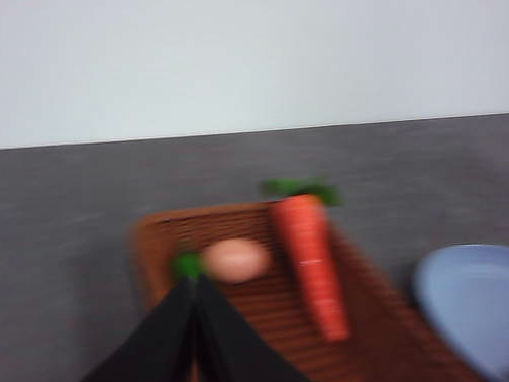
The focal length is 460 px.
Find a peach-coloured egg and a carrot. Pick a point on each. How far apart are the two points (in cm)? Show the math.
Peach-coloured egg: pixel (239, 260), depth ~ 43.1 cm
Carrot: pixel (300, 216), depth ~ 44.1 cm
Offset in the image plane ~ 7.1 cm
Depth offset = 44.1 - 43.1 = 1.0 cm
Distance = sqrt(offset in the image plane**2 + depth offset**2) = sqrt(7.1**2 + 1.0**2) = 7.2 cm
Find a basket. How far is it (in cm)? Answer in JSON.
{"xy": [394, 368], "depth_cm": 34.5}
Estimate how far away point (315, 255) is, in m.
0.43
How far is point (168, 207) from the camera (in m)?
0.59
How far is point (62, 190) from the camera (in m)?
0.61
